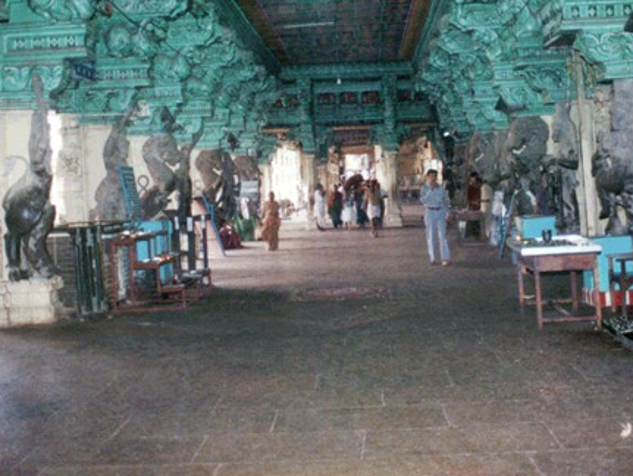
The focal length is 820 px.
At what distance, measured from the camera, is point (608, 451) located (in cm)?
438

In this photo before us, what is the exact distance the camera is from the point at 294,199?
38589mm

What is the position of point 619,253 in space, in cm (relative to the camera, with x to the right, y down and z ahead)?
(319, 16, 859)

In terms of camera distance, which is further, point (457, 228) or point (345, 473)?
point (457, 228)

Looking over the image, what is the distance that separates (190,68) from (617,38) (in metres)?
7.86

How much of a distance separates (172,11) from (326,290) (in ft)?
14.5

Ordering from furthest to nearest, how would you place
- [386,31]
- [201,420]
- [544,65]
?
[386,31] → [544,65] → [201,420]

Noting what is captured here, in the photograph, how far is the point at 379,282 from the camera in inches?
481

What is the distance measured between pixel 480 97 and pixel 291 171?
73.7 feet

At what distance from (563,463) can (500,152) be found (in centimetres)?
1321

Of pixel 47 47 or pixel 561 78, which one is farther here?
pixel 561 78

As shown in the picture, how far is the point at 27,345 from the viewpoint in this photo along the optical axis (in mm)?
8393

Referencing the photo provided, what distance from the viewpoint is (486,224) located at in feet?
67.1

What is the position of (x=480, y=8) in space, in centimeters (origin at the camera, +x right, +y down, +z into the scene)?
(275, -383, 1337)

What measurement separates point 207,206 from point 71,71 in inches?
355

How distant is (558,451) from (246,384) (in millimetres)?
2631

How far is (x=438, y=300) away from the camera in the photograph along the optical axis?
10.2m

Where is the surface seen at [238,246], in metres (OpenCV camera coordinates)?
(-1.97, 0.19, 20.98)

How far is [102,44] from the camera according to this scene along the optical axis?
11652 millimetres

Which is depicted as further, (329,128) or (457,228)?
(329,128)

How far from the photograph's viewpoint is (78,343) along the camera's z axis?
27.6 ft

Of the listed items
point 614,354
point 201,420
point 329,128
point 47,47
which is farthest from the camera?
point 329,128

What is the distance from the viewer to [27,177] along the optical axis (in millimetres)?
9527
